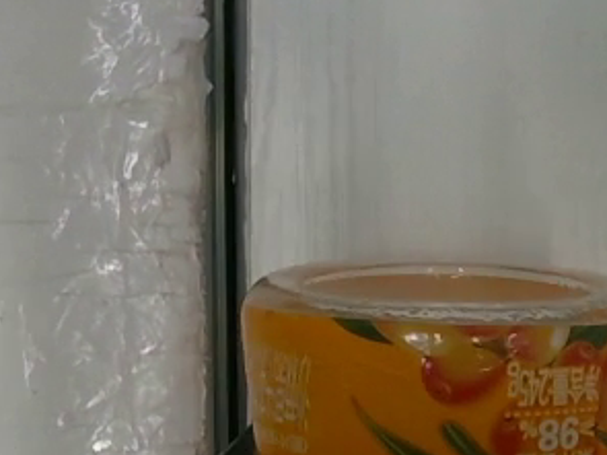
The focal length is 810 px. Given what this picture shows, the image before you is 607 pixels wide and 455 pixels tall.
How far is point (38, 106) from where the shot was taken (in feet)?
0.584

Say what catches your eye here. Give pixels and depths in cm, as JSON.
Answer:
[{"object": "black rail", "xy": [227, 108], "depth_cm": 17.7}]

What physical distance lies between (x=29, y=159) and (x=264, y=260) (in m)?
0.051

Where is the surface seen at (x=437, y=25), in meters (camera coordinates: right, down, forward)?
(0.028, -0.042, 0.171)

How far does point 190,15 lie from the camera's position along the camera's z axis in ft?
0.576

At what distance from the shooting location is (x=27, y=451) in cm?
17.2

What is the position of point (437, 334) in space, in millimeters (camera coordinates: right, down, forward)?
(14, 11, 85)

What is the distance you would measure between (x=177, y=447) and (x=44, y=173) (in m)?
0.061

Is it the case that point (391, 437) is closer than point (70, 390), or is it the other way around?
point (391, 437)

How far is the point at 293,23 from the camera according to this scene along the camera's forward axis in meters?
0.176

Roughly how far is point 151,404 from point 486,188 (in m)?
0.081

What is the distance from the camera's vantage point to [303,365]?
9.2 centimetres

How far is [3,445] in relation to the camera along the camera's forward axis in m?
0.173

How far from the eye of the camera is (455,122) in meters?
0.169

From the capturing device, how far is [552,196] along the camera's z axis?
16.4 cm

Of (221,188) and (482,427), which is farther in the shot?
(221,188)

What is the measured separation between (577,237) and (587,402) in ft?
0.261
